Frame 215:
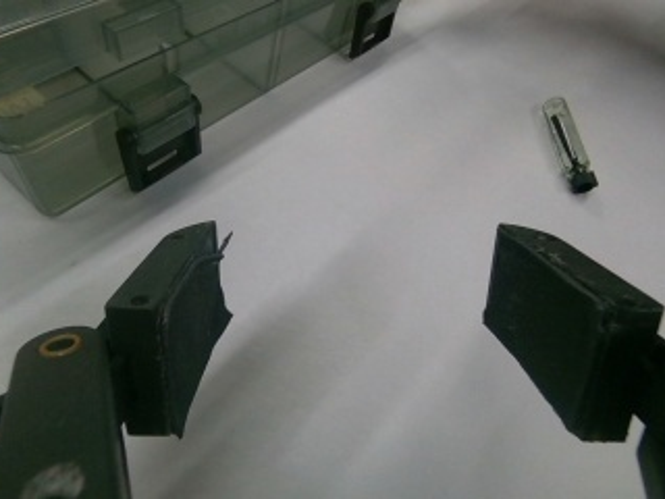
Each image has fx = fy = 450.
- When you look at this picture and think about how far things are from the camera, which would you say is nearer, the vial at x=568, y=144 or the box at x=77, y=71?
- The box.
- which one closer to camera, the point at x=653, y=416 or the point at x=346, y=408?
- The point at x=653, y=416.
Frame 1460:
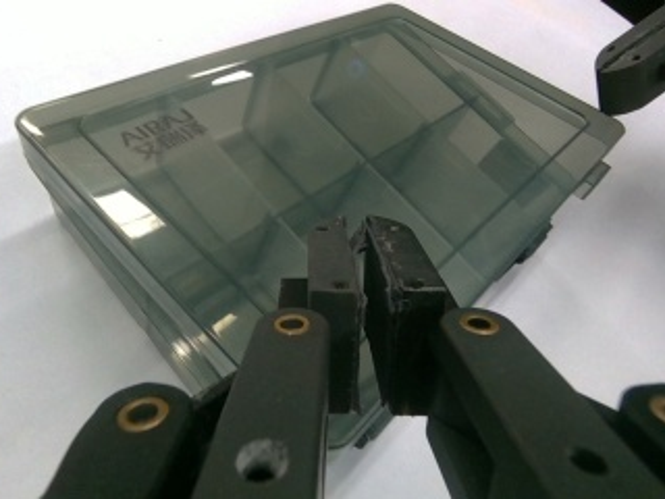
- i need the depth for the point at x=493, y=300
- About 225 mm.
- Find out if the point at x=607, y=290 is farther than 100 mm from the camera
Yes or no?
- Yes.
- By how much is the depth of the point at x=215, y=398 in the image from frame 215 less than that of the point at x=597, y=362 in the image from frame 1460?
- 108 mm.
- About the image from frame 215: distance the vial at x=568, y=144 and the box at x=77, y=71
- About 191 mm.
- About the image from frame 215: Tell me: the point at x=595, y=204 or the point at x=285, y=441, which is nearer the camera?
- The point at x=285, y=441.
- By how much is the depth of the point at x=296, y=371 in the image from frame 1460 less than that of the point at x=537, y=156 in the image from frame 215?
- 142 mm.
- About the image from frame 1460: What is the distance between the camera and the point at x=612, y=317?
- About 249 mm.
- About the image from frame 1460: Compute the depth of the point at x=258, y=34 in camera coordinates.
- About 267 mm.
